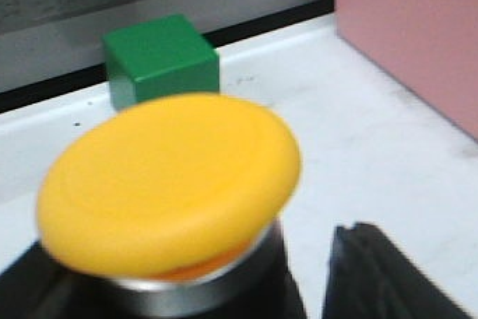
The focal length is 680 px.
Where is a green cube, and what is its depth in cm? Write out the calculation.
Pixel: (158, 59)
Edge pixels: (107, 69), (213, 50)
Size in the image = sqrt((213 - 107)**2 + (69 - 50)**2) = 108 px
Physical size ~ 5.9 cm
Distance from the camera = focal length * physical size / size in the image = 680 * 5.9 / 108 = 37.1 cm
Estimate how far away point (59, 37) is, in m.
0.387
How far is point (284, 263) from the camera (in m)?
0.104
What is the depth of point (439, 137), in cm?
37.6
